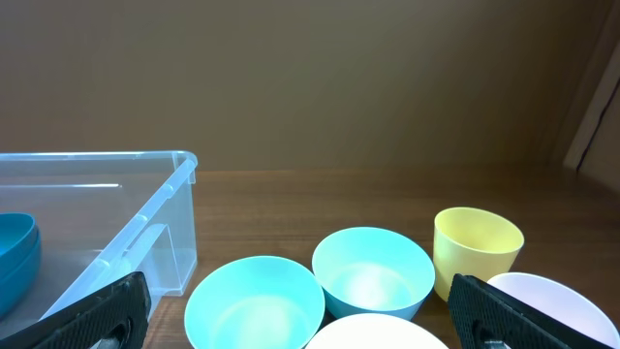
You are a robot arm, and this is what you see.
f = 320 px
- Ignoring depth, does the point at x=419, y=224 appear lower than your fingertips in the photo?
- No
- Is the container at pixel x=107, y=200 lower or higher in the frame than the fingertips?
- Higher
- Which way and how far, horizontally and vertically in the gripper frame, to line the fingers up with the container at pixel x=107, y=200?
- Left: 231 millimeters / down: 105 millimeters
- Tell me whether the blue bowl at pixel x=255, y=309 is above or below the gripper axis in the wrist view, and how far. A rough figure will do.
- Down: 185 millimeters
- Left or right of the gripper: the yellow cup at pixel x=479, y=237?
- Right
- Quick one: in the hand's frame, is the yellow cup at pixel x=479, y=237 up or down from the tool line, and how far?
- Down: 132 millimeters
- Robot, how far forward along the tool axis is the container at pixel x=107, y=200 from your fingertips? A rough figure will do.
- 238 millimeters
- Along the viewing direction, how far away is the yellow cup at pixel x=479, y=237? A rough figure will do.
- 337 millimeters
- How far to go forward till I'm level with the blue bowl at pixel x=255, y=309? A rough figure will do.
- 158 millimeters
